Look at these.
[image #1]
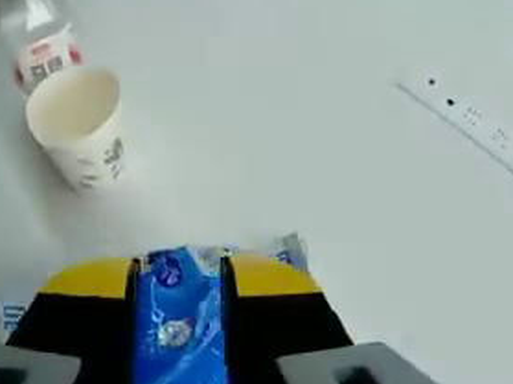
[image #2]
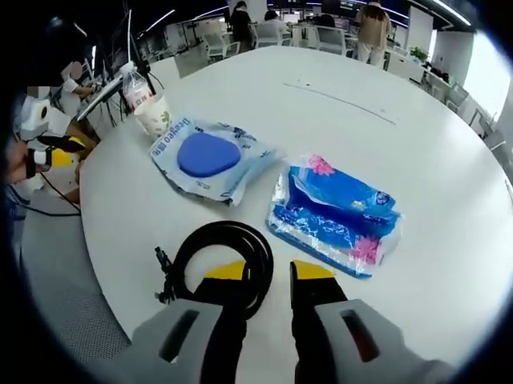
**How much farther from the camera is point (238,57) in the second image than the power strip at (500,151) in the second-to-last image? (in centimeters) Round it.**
27 centimeters

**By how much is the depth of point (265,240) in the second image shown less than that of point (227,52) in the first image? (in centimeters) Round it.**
22 centimeters

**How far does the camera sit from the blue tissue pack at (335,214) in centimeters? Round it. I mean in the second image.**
16 centimeters

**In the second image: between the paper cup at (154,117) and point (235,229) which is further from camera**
the paper cup at (154,117)

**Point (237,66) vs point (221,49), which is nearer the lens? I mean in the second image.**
point (237,66)

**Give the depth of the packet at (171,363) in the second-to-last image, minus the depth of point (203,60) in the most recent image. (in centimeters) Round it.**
-309 centimeters

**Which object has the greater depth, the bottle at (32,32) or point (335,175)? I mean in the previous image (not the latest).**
point (335,175)

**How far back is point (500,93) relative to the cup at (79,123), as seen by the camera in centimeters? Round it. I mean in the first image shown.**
14 centimeters

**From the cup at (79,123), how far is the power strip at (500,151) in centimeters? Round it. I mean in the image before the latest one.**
39 centimeters

